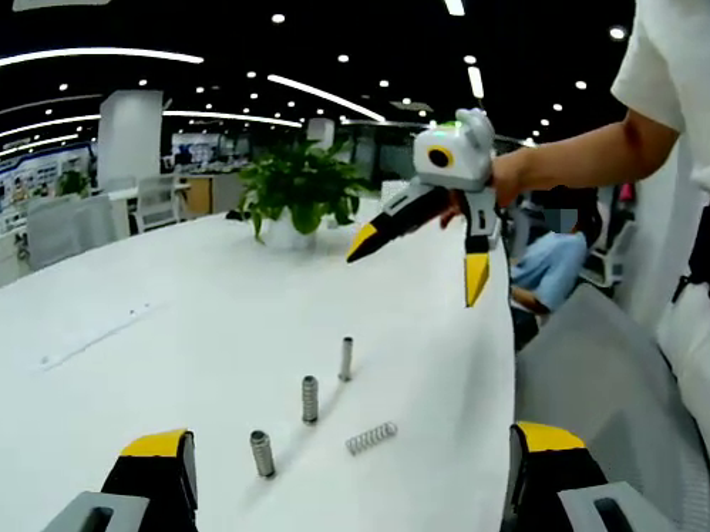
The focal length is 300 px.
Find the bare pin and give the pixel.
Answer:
[347,360]

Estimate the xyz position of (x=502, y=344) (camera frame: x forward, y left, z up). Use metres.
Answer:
(0.445, -0.247, -0.126)

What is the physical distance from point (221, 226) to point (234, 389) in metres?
0.864

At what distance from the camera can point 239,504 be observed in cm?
17.8

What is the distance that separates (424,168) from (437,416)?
27.4cm

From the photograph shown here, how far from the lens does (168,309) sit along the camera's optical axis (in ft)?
1.513

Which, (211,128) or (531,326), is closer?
(531,326)

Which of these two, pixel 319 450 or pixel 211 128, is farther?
pixel 211 128

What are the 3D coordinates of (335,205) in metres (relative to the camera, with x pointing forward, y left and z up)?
(0.792, 0.052, 0.162)

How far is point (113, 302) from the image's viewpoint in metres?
0.456

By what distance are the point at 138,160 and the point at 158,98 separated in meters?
1.279

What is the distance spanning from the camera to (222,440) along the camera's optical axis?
241 millimetres

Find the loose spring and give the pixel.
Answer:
[370,437]

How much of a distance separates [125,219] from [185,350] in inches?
105.27

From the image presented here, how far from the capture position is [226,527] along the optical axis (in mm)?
155

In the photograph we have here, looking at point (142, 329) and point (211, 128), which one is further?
point (211, 128)

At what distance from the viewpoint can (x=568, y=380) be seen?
0.287 m

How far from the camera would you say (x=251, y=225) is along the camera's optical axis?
1.062m

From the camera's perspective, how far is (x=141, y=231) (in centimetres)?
239.5
